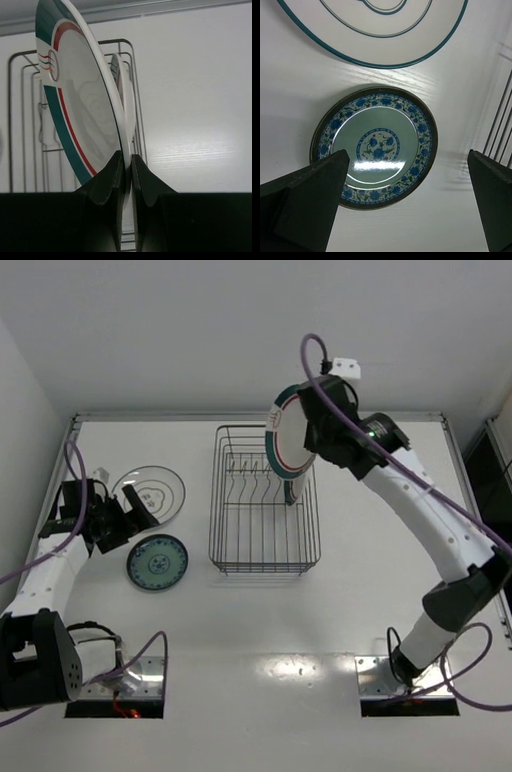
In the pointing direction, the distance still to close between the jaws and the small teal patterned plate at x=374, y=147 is 62 mm.
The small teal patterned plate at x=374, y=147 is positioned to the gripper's left.
